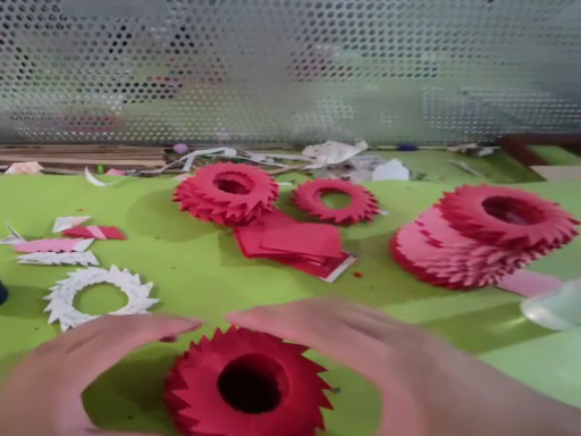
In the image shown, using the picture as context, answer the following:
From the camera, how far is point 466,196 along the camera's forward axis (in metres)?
0.371

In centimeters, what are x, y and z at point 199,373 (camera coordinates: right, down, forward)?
(-4.9, 11.5, 18.7)

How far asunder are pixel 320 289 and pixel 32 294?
0.261 metres

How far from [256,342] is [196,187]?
22.0cm

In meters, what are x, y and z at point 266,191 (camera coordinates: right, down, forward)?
(-0.028, -0.035, 0.383)

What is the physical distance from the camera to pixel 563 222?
0.368 meters

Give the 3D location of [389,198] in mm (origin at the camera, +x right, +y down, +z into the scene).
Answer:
(107, -28, 496)

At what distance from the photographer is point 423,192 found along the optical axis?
0.513 meters

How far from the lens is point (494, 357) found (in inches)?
13.29

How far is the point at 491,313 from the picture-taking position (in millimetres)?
379

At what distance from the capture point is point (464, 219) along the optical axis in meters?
0.350

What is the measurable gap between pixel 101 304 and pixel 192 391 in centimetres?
14.4

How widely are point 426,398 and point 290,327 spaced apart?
0.067 metres

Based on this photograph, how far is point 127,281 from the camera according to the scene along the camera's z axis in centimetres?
29.1

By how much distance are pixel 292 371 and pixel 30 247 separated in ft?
0.918

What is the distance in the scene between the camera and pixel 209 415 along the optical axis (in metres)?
0.171

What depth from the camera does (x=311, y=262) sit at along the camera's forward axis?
0.368 meters
